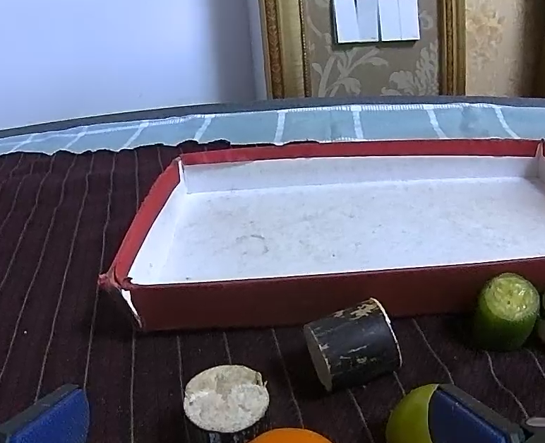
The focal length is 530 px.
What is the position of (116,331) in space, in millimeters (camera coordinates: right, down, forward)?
(-86, 60, 280)

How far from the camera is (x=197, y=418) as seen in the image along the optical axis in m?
0.18

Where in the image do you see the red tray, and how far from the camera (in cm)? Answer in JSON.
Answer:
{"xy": [398, 287], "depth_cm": 25.5}

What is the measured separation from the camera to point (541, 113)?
60.6cm

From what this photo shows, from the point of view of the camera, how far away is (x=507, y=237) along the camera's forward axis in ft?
1.10

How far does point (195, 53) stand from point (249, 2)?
144 mm

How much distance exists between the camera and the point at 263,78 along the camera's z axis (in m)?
0.95

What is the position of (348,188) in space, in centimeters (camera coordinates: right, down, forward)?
(6.1, -2.7, 42.3)

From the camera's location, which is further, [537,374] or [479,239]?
[479,239]

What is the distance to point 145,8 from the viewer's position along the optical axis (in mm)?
928

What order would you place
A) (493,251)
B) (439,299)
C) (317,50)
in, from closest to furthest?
(439,299), (493,251), (317,50)

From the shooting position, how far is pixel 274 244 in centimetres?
35.0

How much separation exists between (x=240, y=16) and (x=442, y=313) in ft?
2.76

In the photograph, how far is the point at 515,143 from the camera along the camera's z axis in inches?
16.61

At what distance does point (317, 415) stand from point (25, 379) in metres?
0.15

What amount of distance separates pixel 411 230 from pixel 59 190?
325 millimetres

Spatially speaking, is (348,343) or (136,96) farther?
(136,96)

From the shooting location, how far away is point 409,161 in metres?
0.42
